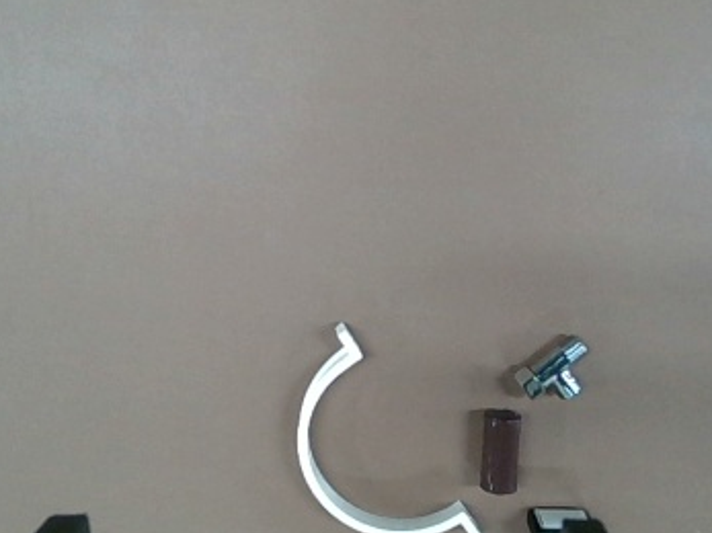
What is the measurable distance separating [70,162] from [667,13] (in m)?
0.47

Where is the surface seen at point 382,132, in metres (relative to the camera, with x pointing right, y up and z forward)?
(0.021, 0.102, 0.603)

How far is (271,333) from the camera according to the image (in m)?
0.62

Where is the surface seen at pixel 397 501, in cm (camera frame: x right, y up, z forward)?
(3.3, -18.9, 64.1)

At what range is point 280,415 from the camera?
630 millimetres

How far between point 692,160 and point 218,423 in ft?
1.39

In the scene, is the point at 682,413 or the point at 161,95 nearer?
the point at 161,95

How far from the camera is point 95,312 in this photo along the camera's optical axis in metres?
0.62

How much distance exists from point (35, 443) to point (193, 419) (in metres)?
0.12

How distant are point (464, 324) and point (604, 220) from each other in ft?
0.45

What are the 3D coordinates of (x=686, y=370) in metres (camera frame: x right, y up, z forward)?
(0.266, -0.083, 0.633)

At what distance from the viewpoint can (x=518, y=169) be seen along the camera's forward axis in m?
0.61

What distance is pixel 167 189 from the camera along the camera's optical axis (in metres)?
0.60

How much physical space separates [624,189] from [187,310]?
35.2 centimetres

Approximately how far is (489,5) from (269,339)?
0.30 metres

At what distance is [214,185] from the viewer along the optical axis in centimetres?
60.6

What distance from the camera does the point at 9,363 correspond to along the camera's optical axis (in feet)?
2.03

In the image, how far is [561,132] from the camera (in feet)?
1.99

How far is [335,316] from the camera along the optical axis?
0.62 metres

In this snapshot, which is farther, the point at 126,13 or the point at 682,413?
the point at 682,413

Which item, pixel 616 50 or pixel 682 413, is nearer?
pixel 616 50
